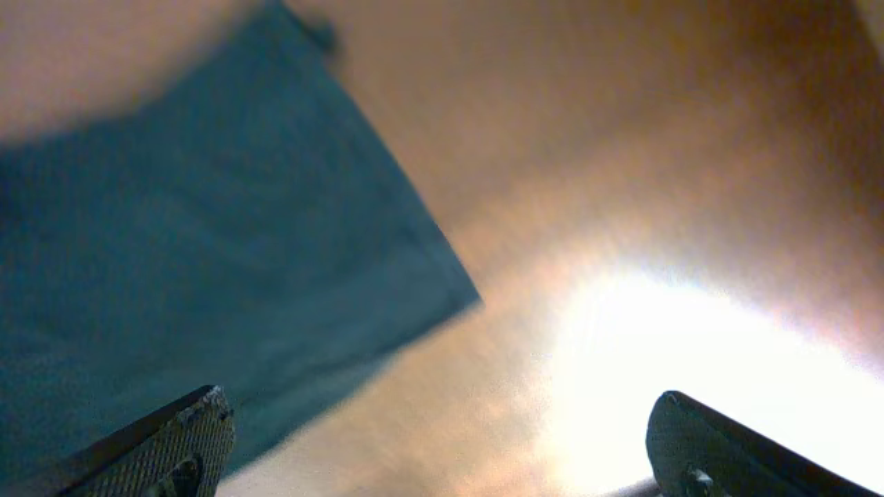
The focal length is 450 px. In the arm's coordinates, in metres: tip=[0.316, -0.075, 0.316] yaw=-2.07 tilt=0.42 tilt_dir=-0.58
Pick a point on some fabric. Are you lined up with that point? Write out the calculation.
Fabric: at (228, 256)
Going straight down, the gripper lands at: (426, 281)
Error right in the picture ≈ -0.186 m
Error up in the picture ≈ 0.022 m
Picture right, in the arm's axes = (cos(yaw), sin(yaw)) = (cos(-2.07), sin(-2.07)) = (-0.479, -0.878)
Picture up, in the arm's axes = (-sin(yaw), cos(yaw)) = (0.878, -0.479)
Move = error right · picture right + error up · picture up = -0.186 · (-0.479, -0.878) + 0.022 · (0.878, -0.479) = (0.108, 0.153) m
Goal = tip + move = (0.316, -0.075) + (0.108, 0.153) = (0.424, 0.078) m
Distance to move = √(0.108² + 0.153²) = 0.187 m
Lined up (within 0.02 m)? 0.187 ≥ 0.02, so no
